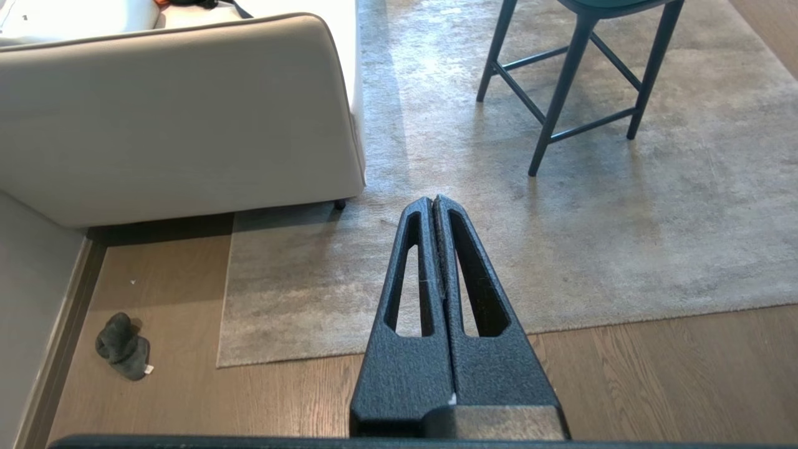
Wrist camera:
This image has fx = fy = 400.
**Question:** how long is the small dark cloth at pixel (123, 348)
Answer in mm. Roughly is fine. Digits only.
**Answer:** 144

